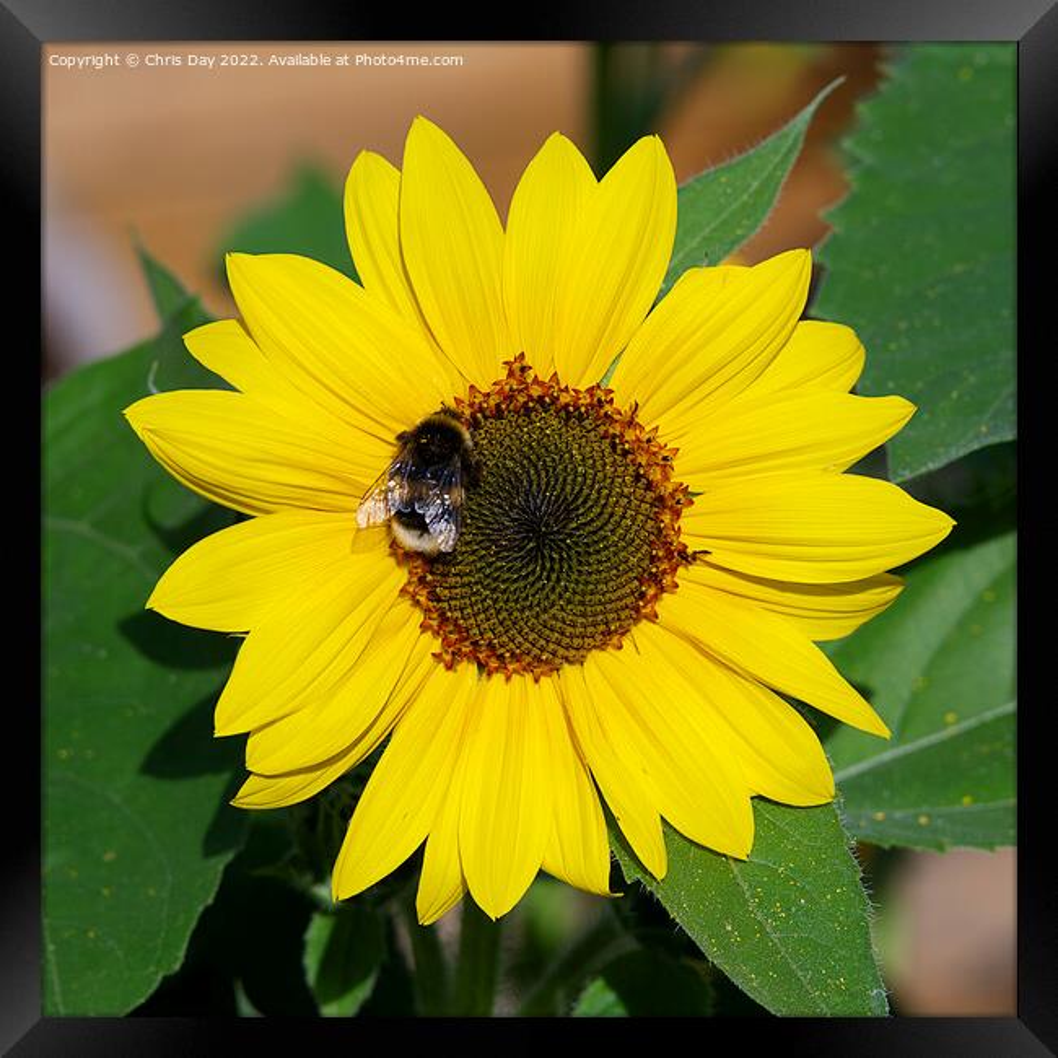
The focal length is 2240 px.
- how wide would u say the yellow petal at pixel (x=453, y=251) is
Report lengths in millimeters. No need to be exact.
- Approximately 12 millimeters.
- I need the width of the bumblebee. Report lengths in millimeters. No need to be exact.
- Approximately 11 millimeters.
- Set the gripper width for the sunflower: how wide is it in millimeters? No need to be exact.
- Approximately 99 millimeters.
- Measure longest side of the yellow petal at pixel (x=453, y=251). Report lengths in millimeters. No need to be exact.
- Approximately 34 millimeters.
